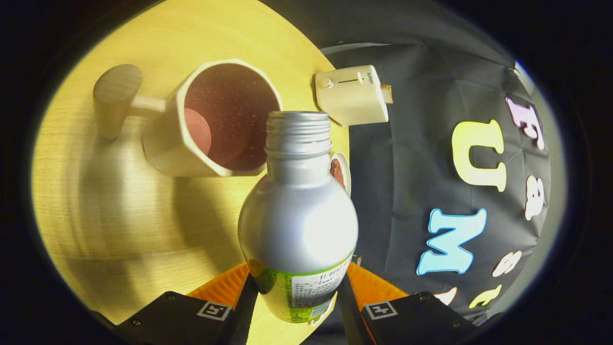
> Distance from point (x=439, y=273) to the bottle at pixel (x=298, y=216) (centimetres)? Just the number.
83.2
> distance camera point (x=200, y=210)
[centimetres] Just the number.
18.9
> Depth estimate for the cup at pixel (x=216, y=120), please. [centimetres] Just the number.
18.0
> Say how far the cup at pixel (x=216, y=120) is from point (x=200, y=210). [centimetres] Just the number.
12.1
